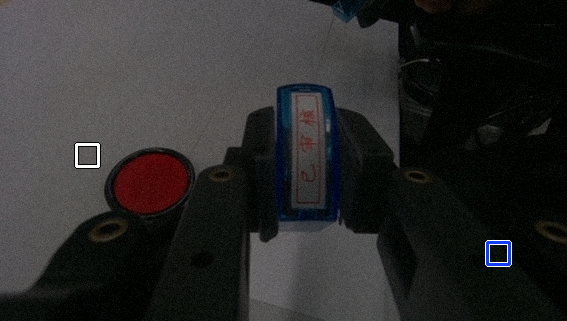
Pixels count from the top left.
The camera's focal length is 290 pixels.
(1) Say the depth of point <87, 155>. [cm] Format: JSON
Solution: {"estimate_cm": 24.9}
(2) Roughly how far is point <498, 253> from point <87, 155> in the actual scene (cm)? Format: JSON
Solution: {"estimate_cm": 28.7}
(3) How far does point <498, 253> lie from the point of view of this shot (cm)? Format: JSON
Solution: {"estimate_cm": 5.5}
